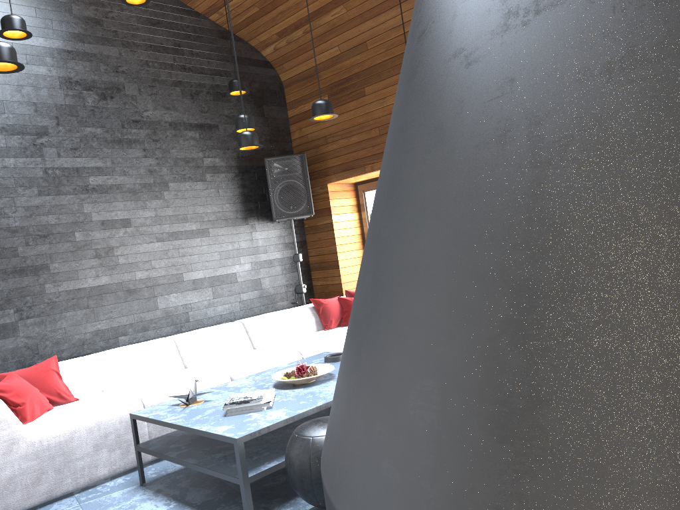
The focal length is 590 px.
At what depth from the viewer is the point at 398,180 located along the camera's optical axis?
70cm

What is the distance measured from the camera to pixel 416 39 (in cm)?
75

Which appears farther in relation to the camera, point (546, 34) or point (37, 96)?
point (37, 96)

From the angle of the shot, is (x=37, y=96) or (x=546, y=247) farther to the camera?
(x=37, y=96)

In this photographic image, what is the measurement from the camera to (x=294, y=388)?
3.52 meters

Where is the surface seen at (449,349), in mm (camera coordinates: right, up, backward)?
(101, -88, -543)

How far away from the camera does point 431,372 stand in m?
0.56

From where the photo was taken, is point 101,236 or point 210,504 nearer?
point 210,504

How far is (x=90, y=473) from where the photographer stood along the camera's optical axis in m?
3.54

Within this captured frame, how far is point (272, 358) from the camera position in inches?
181

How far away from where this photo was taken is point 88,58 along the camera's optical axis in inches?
215

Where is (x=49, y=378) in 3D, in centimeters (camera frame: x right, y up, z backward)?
(-197, -84, -399)

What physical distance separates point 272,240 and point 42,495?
152 inches

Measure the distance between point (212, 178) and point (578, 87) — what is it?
6025 mm

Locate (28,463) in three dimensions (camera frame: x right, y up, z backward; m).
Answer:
(-1.75, -1.18, -3.32)

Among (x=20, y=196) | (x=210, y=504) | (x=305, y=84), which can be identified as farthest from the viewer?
(x=305, y=84)

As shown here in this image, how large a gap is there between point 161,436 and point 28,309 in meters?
2.12

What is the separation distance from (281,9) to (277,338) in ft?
11.1

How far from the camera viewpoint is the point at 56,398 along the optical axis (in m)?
3.96

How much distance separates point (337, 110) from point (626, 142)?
6.25 meters

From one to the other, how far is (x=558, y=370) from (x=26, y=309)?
17.3ft

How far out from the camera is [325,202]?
268 inches

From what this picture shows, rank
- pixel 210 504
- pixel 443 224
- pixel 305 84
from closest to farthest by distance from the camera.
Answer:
pixel 443 224 → pixel 210 504 → pixel 305 84
